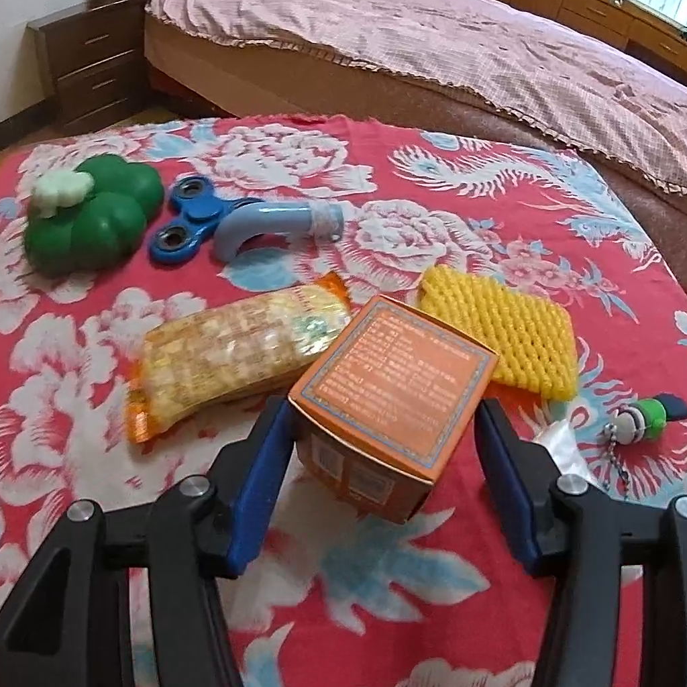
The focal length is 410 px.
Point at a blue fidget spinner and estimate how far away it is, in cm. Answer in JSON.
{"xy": [193, 196], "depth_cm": 22.3}
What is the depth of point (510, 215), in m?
0.278
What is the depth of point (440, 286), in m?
0.198
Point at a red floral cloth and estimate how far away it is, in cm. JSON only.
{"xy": [361, 620], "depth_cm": 11.0}
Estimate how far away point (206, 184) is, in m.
0.233
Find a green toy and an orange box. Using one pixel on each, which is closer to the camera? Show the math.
Green toy: at (92, 233), depth ~ 17.1 cm
Orange box: at (387, 402), depth ~ 10.7 cm
Depths: 10.7 < 17.1
Closer: orange box
